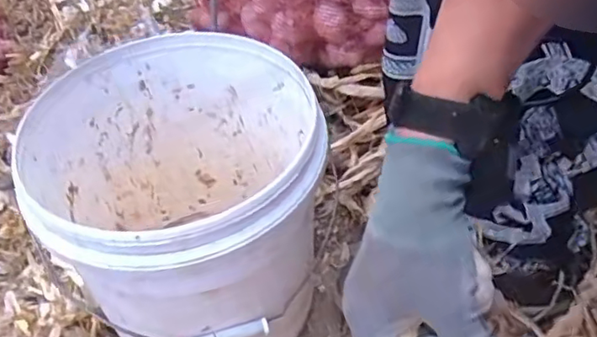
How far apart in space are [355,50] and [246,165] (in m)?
0.200

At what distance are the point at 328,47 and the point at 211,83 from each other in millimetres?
184

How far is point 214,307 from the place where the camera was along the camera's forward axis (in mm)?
488

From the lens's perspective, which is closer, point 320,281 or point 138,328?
point 138,328

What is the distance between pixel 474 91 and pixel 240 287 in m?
0.251

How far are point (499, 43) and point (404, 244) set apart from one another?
4.85 inches

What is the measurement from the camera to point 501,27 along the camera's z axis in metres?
0.326

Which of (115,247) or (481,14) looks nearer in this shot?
(481,14)

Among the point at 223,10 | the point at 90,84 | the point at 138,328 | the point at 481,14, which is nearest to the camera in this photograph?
the point at 481,14

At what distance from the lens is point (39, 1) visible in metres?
1.056

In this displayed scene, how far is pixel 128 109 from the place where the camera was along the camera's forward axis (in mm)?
608

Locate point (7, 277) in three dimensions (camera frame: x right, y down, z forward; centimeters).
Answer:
(-34.5, 12.9, 67.9)

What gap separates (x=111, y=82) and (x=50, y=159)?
98mm

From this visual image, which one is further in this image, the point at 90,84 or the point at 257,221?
the point at 90,84

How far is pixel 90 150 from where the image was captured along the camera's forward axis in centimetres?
59.8

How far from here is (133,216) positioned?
684mm

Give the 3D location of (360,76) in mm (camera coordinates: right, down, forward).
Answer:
(75, -113, 722)

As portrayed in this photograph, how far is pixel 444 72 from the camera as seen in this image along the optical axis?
1.087 ft

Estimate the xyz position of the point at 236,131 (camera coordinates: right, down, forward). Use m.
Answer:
(-0.070, -0.042, 0.653)

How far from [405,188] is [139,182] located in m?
0.418

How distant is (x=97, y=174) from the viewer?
2.024ft

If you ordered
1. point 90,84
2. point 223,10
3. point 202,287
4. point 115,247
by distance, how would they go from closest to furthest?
1. point 115,247
2. point 202,287
3. point 90,84
4. point 223,10

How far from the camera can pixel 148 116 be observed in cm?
62.8
